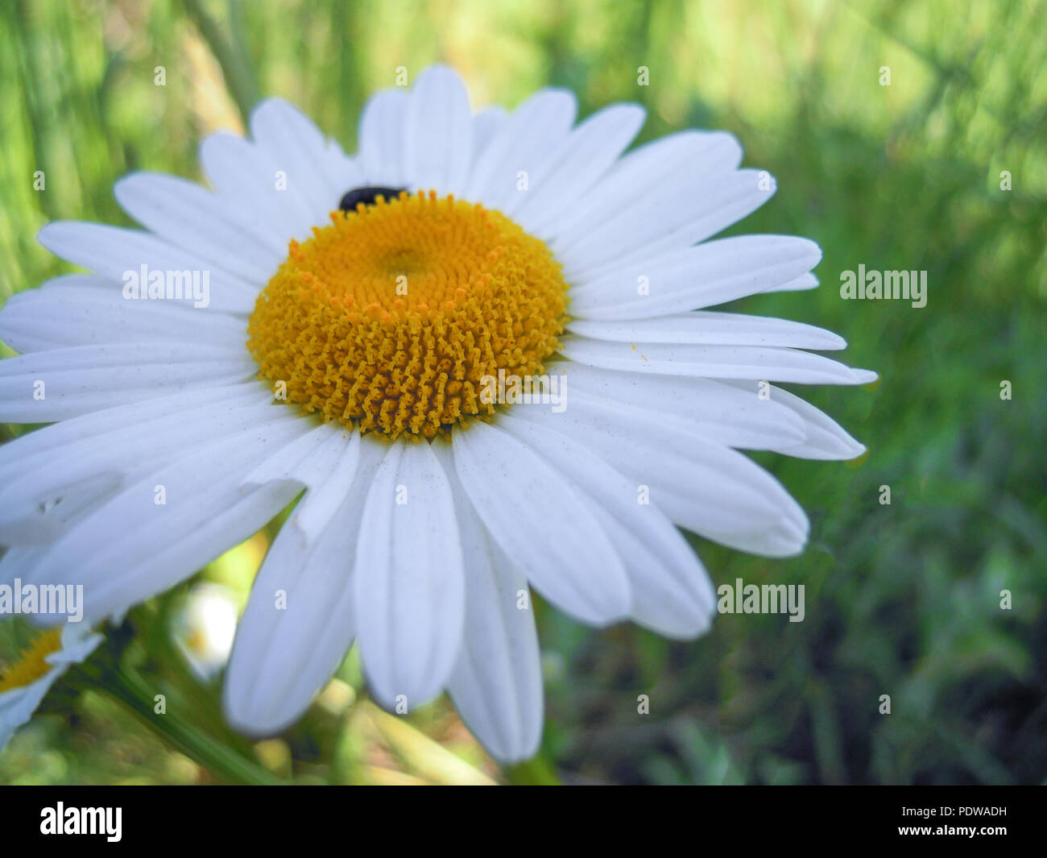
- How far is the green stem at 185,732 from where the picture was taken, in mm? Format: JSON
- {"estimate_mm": 59}
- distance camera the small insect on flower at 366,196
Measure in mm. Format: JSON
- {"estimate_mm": 74}
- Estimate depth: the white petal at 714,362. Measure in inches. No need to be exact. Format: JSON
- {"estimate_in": 2}
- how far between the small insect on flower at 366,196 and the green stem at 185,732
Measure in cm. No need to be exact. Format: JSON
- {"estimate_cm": 3}
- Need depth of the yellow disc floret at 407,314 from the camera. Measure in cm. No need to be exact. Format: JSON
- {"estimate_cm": 6}
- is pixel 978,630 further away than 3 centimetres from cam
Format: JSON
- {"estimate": true}
